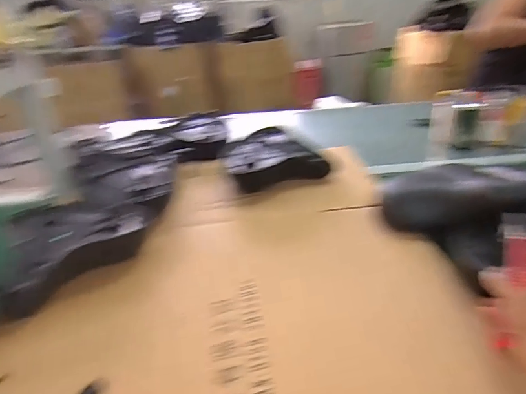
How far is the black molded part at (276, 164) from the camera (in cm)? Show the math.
Opposite edges: (226, 171), (317, 151)
True size ≈ 22.2 cm
Size in the image = √((317 − 226)² + (171 − 151)²) = 93 px
Focal length ≈ 380 px
Distance = focal length × true size ÷ size in the image = 380 × 22.2 ÷ 93 = 90.7 cm
